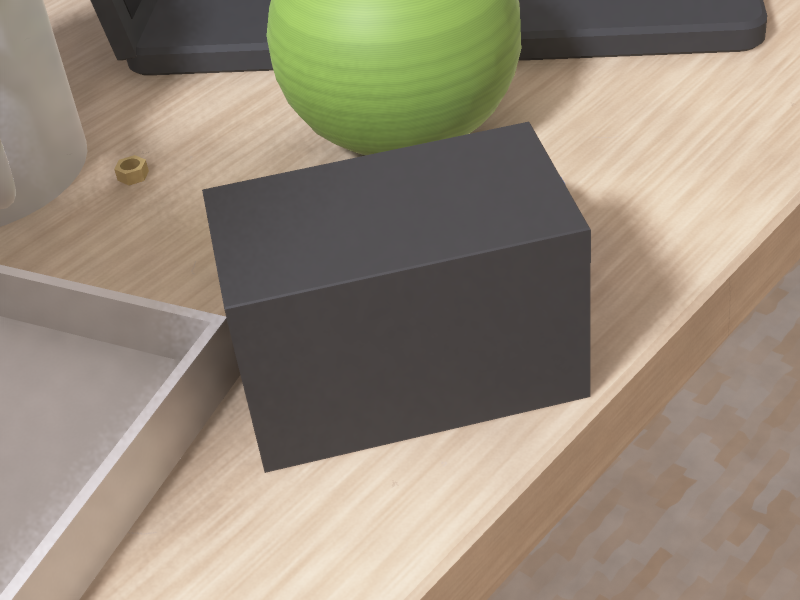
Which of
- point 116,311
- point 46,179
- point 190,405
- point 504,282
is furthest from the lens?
point 46,179

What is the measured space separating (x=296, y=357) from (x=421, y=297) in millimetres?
33

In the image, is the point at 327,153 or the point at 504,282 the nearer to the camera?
the point at 504,282

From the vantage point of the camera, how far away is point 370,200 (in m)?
0.320

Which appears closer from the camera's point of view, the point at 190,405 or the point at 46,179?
the point at 190,405

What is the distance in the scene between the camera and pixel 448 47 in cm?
38.4

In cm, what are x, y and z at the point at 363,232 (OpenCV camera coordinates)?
(-0.9, -1.6, 31.1)

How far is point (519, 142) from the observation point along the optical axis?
0.333 metres

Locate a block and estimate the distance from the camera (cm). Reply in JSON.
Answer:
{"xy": [403, 293], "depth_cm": 30.3}

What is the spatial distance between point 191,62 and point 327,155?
81 mm

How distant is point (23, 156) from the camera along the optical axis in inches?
16.45

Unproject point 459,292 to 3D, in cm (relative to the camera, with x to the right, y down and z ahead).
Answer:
(1.4, -0.2, 30.7)

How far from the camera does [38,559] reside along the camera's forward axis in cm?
28.9

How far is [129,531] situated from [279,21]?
0.549ft

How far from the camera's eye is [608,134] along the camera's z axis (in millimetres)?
432

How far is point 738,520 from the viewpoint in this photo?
4.374ft

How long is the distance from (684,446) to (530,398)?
1125 mm

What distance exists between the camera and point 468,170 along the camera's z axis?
1.069 feet
